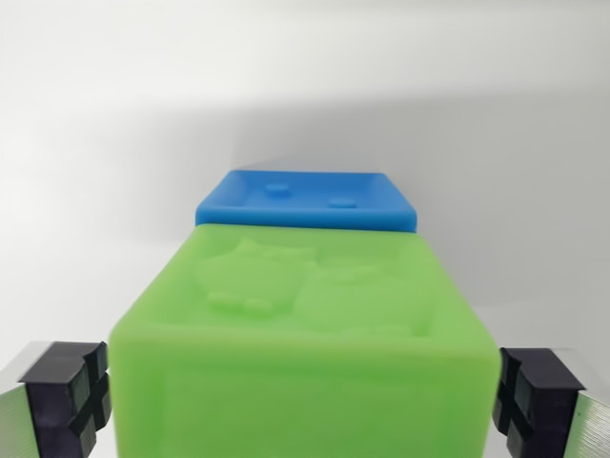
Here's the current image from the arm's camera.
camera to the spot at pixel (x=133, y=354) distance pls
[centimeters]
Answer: About 6.6 centimeters.
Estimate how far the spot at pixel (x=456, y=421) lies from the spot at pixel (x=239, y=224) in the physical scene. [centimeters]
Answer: About 6.6 centimeters.
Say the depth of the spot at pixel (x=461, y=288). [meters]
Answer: About 0.176 meters.
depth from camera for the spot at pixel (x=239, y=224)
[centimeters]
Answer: About 11.5 centimeters.
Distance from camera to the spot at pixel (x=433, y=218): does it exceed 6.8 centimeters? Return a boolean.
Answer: True
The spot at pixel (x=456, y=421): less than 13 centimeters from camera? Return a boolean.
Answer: True
